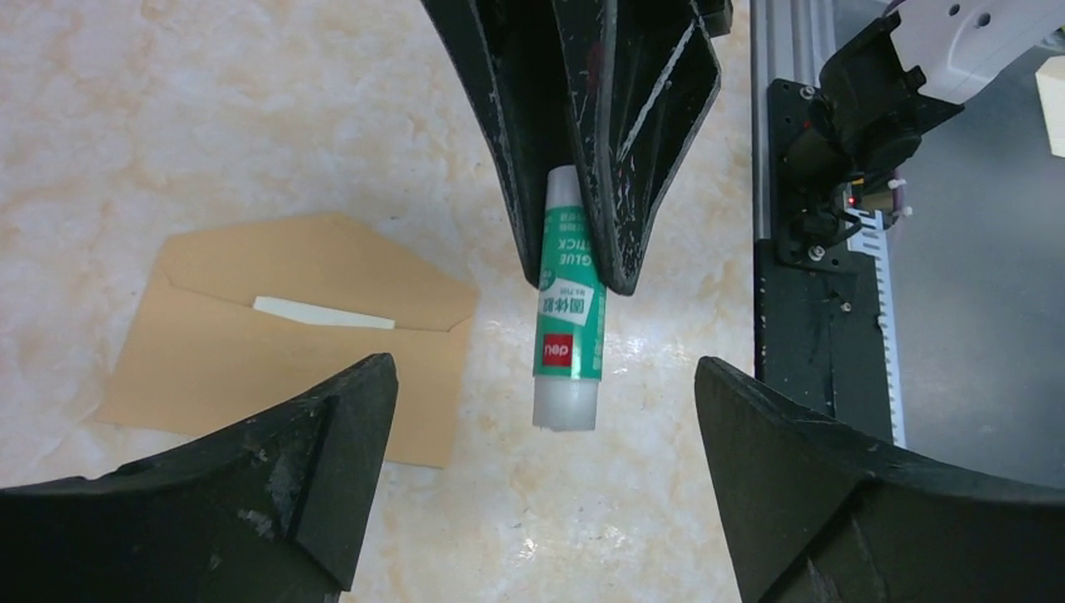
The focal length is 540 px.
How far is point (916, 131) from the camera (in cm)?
37.8
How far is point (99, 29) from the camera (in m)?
0.416
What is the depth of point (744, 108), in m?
0.525
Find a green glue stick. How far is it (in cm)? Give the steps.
Location: (570, 313)
Opposite edges: (539, 296), (604, 300)
Span in pixels = √((604 − 539)² + (300 − 296)²) = 65 px
True span ≈ 1.8 cm
Depth = focal length × true span ÷ span in pixels = 540 × 1.8 ÷ 65 = 15.0 cm
